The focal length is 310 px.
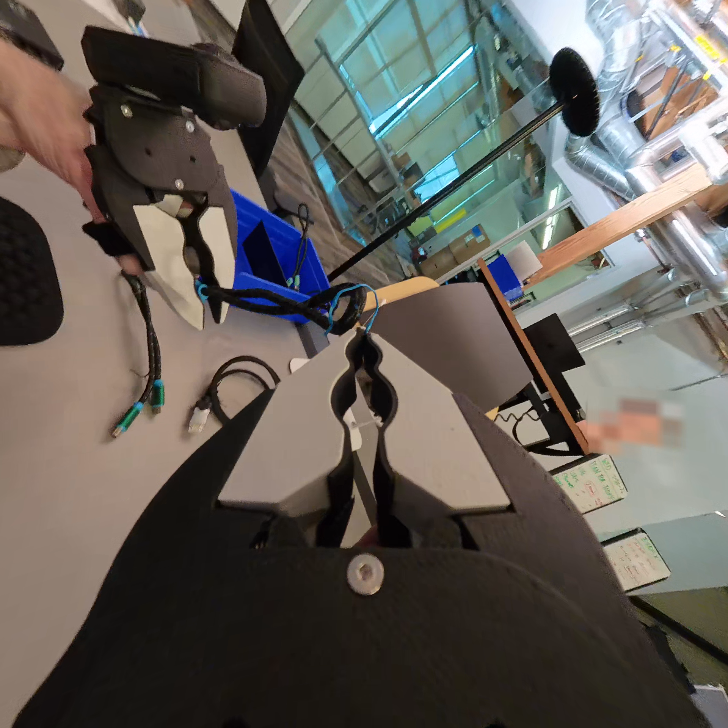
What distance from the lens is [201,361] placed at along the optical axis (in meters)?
0.475

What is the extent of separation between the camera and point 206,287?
9.61 inches

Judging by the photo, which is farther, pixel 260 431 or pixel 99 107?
pixel 99 107

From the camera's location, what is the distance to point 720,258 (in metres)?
2.214

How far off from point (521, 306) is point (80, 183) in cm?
454.7

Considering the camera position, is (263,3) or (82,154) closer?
(82,154)

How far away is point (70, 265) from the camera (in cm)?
38.1

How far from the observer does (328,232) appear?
11.304 feet

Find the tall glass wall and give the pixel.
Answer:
(413, 118)

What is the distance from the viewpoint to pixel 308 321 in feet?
2.502

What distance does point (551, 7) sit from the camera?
2533mm

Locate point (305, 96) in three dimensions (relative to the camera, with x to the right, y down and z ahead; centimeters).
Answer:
(-85.7, -391.9, 446.8)

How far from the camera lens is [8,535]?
249 mm

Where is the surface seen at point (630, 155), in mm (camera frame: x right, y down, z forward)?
(2388, -1871, 2739)

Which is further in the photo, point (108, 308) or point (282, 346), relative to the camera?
point (282, 346)

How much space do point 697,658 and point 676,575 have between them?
1386 mm

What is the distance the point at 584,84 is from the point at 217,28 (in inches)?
167.01

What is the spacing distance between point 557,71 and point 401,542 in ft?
7.212
